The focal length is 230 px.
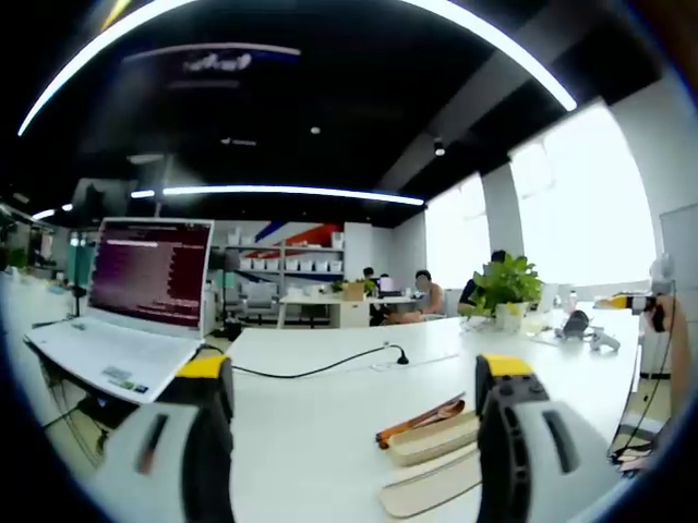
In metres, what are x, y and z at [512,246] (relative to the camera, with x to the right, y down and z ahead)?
(1.899, -0.125, 2.311)

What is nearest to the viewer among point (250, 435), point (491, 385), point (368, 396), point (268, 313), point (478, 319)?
point (491, 385)

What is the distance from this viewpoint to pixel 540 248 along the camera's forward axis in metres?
1.920

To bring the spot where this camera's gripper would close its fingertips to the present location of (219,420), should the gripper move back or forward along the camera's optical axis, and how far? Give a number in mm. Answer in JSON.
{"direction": "back", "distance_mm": 66}

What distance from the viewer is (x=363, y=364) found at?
1.994 feet

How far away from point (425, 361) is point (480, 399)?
0.605m

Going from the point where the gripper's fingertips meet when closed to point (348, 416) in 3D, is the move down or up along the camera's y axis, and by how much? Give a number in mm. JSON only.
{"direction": "down", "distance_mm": 229}

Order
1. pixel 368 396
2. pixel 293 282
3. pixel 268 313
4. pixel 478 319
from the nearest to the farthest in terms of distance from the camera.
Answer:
pixel 368 396
pixel 478 319
pixel 268 313
pixel 293 282

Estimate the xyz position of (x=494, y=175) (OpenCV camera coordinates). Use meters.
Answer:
(1.873, -1.099, 2.536)

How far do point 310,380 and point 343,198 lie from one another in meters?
4.593

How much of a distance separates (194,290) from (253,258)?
4.779 m

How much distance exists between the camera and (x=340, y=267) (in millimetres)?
5014

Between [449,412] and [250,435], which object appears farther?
[449,412]

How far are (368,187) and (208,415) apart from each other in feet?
14.139

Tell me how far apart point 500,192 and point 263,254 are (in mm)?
4663

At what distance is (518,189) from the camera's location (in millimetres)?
2203

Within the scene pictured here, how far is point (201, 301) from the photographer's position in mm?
351

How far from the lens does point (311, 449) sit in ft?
0.743

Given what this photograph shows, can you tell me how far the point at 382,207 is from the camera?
5.175m

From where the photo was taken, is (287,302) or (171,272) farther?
(287,302)

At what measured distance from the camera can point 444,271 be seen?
12.296ft

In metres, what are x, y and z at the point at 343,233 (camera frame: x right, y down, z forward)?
(-0.306, -0.534, 5.190)

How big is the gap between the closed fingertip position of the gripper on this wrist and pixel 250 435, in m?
0.289

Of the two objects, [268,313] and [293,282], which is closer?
[268,313]

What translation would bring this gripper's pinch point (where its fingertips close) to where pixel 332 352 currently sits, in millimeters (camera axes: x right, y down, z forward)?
(-80, 275, 603)

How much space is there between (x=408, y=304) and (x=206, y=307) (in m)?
3.315

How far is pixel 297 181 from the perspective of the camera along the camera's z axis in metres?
3.831
